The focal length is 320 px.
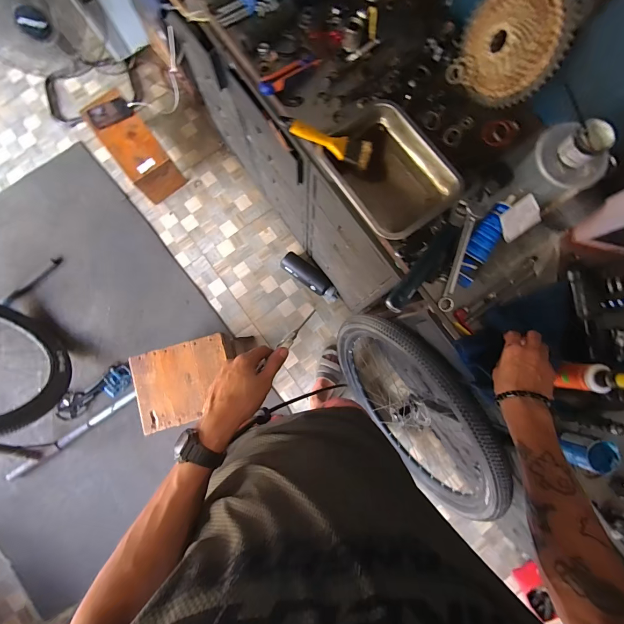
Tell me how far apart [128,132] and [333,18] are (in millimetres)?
1042

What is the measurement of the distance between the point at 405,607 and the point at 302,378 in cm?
128.1

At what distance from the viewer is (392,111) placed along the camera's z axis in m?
0.612

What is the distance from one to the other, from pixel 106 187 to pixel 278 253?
2.934 ft

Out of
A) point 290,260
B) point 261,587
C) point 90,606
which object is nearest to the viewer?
point 261,587

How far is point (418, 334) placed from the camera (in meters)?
0.852

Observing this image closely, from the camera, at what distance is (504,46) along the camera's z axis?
54.9 cm

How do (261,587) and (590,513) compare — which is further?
(590,513)

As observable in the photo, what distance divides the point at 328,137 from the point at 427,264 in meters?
0.299

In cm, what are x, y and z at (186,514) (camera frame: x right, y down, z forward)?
(-14.2, 23.0, 36.3)

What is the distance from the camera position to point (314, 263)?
4.851 ft

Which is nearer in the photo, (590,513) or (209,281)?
(590,513)

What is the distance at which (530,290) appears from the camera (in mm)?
609

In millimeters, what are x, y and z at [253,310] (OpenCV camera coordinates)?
(-274, -9, 1507)

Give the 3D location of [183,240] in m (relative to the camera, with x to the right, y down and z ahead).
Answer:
(-0.613, -0.341, 1.533)

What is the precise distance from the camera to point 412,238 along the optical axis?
24.15 inches

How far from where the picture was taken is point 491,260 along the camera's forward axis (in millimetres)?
632

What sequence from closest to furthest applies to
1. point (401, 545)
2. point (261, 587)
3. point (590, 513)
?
point (261, 587) < point (401, 545) < point (590, 513)

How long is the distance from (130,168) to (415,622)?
1.627 m

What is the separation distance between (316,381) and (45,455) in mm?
1192

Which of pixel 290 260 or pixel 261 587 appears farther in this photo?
pixel 290 260

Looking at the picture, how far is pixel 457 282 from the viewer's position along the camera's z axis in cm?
61.7

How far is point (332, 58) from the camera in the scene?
0.654 meters
